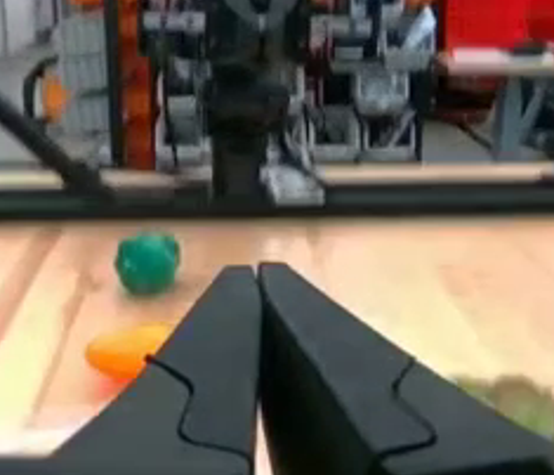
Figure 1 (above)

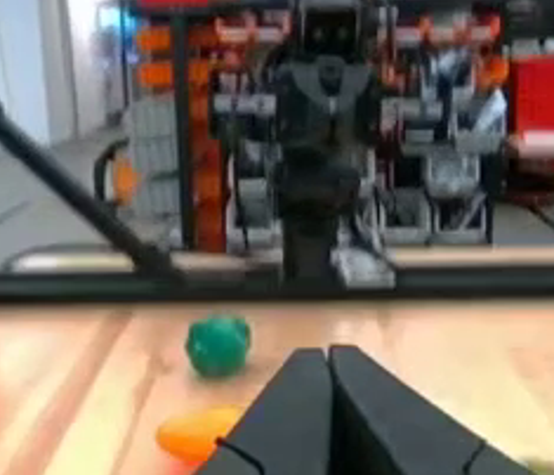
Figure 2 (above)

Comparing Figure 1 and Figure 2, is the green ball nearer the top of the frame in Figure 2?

No

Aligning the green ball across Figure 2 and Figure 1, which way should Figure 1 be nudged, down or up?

Down

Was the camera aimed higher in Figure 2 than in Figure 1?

Yes

